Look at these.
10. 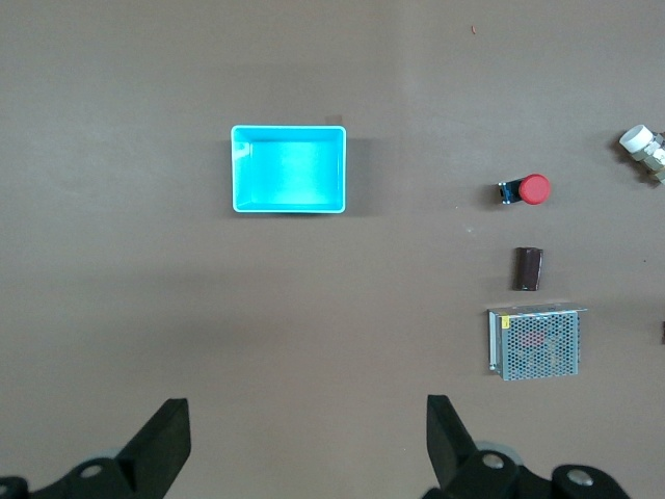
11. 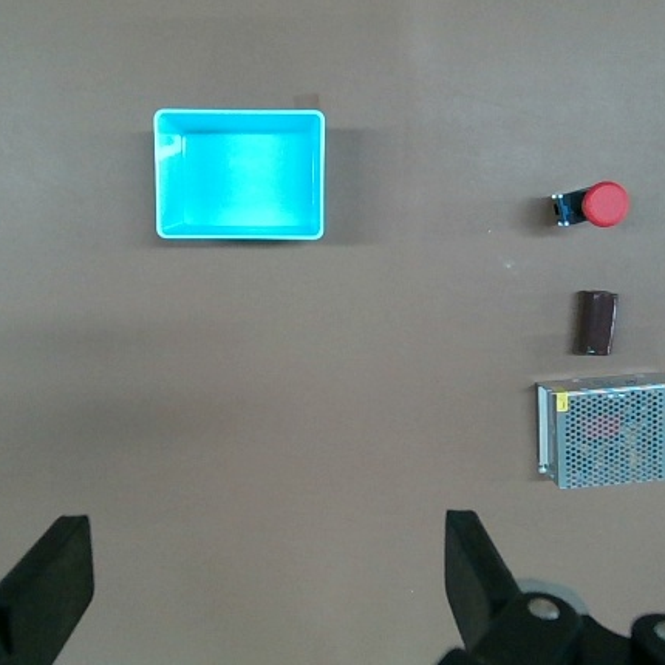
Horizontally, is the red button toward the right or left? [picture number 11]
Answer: right
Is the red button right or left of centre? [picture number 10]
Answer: right
